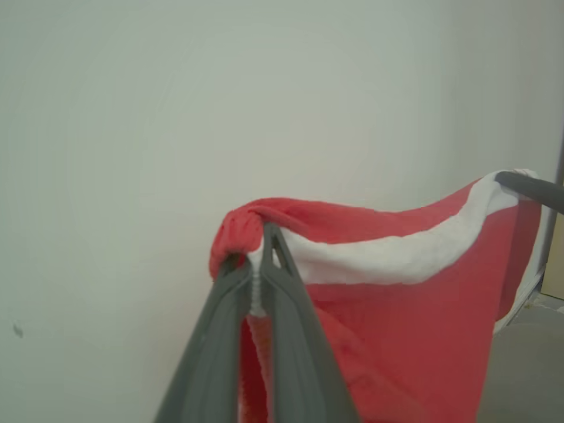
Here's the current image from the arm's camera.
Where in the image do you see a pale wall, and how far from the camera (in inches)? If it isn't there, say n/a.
column 52, row 146, 6.5 in

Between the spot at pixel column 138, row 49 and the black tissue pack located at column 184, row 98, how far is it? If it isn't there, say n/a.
n/a

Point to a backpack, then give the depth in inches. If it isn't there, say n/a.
n/a

